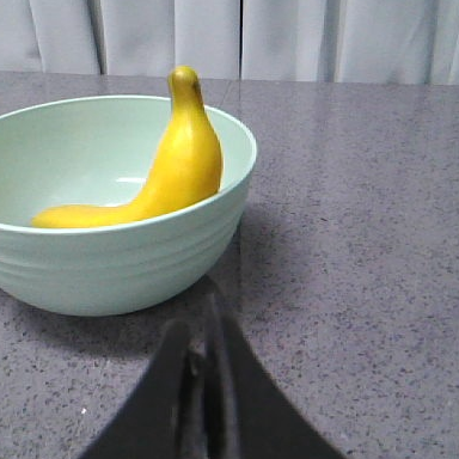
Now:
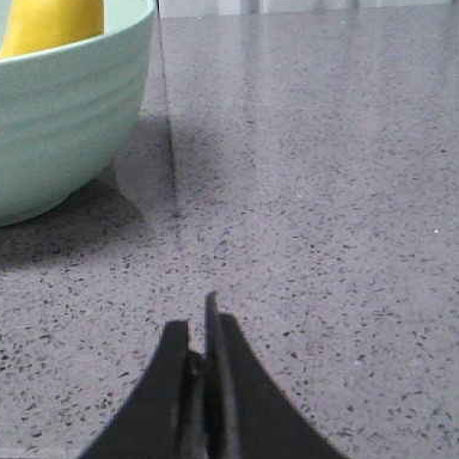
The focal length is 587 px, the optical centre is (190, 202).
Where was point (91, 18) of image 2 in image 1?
[213, 181]
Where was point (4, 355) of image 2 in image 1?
hidden
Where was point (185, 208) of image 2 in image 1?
[267, 311]
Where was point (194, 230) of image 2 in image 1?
[274, 336]
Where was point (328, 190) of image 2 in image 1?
[390, 307]
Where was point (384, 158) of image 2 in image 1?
[442, 276]
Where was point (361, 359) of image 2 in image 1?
out of view
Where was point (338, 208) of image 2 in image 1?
[398, 328]
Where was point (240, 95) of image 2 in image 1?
[315, 185]
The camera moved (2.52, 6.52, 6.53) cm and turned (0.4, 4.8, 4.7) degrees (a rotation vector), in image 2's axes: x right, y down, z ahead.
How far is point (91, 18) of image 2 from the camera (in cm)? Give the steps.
Match in image 1: (213, 181)
Lens distortion: small
Corrected for the turn = (213, 181) rotated by (-0.4, -4.8, -4.7) degrees = (162, 185)
Disparity in y = 185 - 18 = 167 px
Pixels from centre = 185 - 202 = -17 px
Depth = (focal length × move down - pixels from centre × move ahead) / disparity = (587 × 6.52 - (-17) × 6.53) / 167 = (3827.24 - (-111.01)) / 167 = 3938.25 / 167 = 23.6 cm
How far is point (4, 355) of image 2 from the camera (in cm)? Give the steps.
Match in image 1: hidden, so can't triangulate
Depth by eye ≈ 22.0 cm
